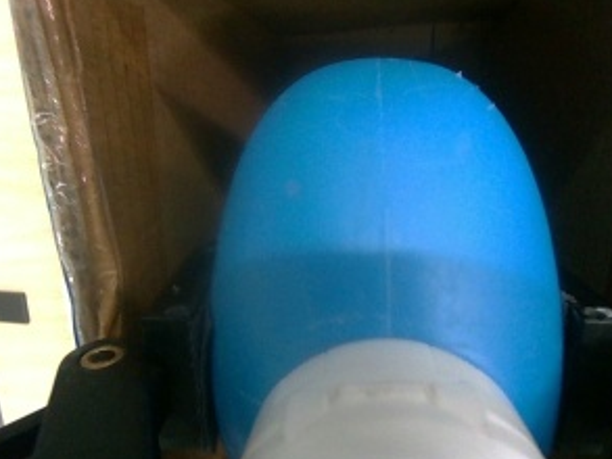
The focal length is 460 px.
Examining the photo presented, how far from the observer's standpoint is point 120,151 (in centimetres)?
8.1

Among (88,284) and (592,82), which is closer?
(88,284)

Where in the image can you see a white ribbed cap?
(391, 426)

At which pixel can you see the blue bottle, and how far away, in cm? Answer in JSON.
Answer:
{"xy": [387, 261], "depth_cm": 6.8}

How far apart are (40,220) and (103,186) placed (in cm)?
23.7

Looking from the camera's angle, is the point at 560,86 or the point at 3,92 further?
the point at 3,92

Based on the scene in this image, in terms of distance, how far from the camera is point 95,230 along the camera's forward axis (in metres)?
0.08

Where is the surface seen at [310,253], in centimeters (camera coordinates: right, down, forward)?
(0.1, 0.4, 7.0)

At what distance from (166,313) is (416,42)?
0.18 meters

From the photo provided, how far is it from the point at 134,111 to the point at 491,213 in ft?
0.22

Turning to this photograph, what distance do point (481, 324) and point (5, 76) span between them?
0.948 feet

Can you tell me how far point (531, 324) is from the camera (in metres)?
0.07

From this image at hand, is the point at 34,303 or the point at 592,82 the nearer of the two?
the point at 592,82

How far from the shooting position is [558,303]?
7.6 cm

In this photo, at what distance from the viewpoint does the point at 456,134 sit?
0.07 m

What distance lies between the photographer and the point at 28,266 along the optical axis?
0.29 metres

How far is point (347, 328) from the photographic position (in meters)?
0.07

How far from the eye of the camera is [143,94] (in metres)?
0.09

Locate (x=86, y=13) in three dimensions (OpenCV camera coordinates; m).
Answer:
(-0.033, -0.033, 0.070)
